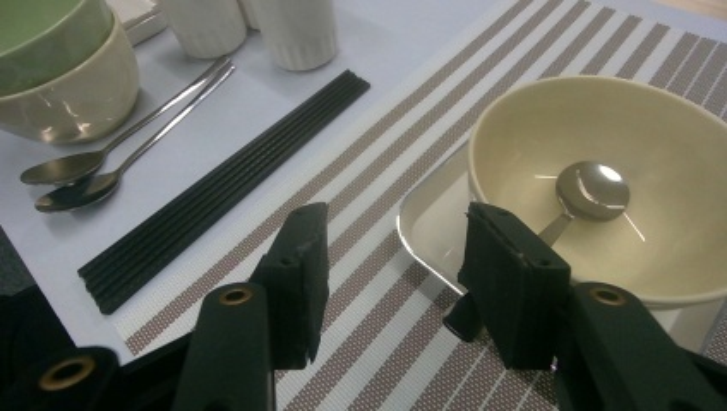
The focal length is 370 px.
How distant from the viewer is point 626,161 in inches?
7.94

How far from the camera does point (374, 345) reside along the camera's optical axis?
0.632ft

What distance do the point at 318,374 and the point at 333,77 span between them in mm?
230

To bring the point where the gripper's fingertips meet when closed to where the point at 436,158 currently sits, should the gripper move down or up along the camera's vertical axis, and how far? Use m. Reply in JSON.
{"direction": "up", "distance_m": 0.039}

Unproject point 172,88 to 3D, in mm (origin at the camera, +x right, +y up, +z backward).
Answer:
(-166, 103, -323)

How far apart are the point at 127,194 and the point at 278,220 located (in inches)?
4.52

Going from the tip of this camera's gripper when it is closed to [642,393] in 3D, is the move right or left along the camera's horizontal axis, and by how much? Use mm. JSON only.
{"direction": "right", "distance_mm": 27}

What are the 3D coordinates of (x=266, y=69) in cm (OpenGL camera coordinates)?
(-8.5, 12.0, -32.7)

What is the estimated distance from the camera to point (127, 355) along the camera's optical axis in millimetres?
199

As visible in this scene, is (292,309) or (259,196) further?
(259,196)

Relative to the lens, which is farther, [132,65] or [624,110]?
[132,65]

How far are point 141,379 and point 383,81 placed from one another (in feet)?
0.927

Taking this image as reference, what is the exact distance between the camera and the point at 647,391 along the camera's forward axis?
0.048 m

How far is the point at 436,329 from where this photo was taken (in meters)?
0.195

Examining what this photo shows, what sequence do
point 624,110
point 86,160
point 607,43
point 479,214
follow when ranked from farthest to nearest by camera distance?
1. point 607,43
2. point 86,160
3. point 624,110
4. point 479,214

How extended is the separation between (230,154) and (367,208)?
11.3 centimetres

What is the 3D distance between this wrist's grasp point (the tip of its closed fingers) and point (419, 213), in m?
0.123

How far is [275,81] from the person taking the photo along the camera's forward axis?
31.6 centimetres

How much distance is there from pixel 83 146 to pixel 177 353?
303mm

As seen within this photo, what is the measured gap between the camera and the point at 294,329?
76mm

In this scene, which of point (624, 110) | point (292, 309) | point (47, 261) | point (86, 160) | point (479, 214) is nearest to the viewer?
point (292, 309)

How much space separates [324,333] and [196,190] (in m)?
0.135

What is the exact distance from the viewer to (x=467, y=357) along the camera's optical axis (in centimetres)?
18.6

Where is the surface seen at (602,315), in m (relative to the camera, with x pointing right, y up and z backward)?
(0.040, -0.019, -0.062)

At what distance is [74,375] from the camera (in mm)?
54

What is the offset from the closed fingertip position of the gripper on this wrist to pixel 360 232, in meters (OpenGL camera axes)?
(-0.010, -0.010, -0.117)

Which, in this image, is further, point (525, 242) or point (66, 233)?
point (66, 233)
